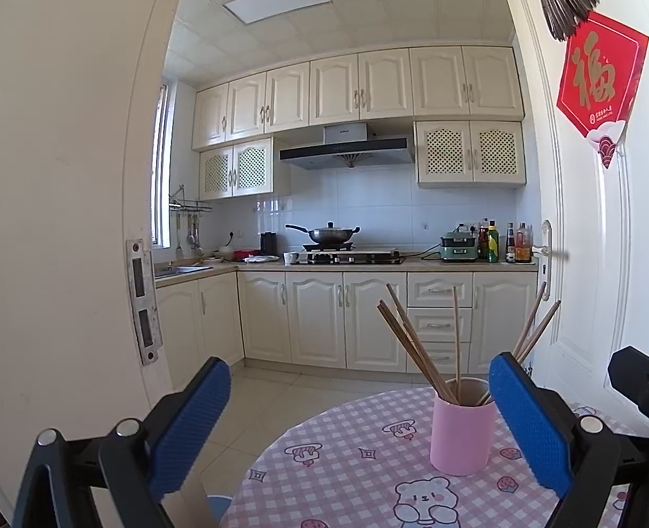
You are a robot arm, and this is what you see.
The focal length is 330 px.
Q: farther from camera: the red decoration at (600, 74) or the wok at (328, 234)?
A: The wok
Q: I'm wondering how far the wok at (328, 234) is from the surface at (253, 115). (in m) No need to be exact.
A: 1.1 m
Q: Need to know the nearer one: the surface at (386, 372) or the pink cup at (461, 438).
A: The pink cup at (461, 438)
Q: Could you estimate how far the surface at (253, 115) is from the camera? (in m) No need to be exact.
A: 2.3 m
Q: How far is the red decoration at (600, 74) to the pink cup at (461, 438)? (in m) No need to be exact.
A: 0.8 m
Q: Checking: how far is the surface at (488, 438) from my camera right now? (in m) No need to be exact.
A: 0.3 m
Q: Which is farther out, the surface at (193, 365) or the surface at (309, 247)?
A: The surface at (309, 247)
